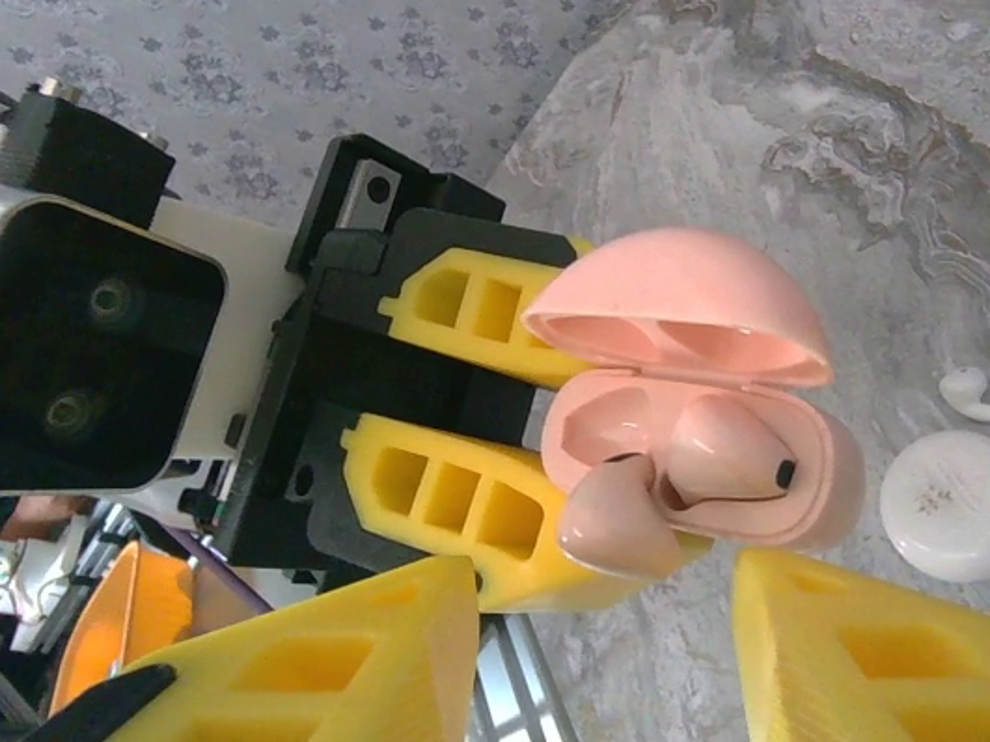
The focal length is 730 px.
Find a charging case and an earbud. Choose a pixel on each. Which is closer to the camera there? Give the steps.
Charging case: at (683, 314), depth ≈ 9.2 cm
Earbud: at (964, 384), depth ≈ 26.0 cm
Depths: 9.2 < 26.0
Closer to the camera: charging case
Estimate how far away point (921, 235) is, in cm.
30.9
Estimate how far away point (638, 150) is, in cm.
50.1
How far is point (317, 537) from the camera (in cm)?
13.9
